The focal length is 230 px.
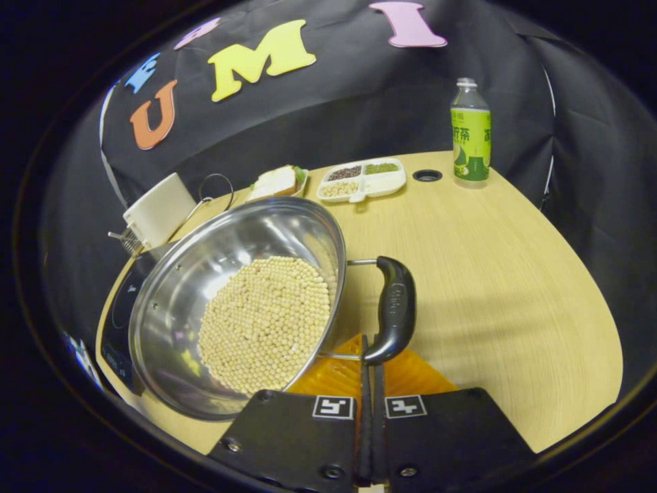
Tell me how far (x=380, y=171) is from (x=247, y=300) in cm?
34.4

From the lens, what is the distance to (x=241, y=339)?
0.19 metres

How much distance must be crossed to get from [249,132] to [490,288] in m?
0.76

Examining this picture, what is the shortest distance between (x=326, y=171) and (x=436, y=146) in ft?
1.17

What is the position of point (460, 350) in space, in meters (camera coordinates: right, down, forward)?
(0.097, 0.091, 0.127)

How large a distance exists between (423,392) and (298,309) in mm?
153

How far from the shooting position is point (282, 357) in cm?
16.8

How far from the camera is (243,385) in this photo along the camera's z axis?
0.15m

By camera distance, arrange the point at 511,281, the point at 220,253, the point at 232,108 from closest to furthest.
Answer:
1. the point at 511,281
2. the point at 220,253
3. the point at 232,108

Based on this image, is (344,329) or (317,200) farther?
(317,200)

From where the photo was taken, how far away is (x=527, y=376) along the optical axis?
0.08m

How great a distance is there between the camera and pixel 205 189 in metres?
0.73

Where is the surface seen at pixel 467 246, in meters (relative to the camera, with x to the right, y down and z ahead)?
(0.149, -0.001, 0.204)

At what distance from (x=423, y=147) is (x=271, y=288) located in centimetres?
61.3

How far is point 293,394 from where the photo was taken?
0.07 m

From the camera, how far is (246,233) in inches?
11.13

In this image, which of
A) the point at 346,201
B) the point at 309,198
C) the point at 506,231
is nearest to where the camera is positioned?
the point at 506,231

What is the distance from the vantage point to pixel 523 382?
0.08 m

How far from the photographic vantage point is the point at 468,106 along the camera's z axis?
19.7cm

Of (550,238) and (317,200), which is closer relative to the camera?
(550,238)

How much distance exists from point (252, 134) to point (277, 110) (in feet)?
0.40

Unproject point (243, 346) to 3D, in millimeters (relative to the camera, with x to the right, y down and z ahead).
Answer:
(-89, 110, 187)

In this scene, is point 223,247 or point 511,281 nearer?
point 511,281
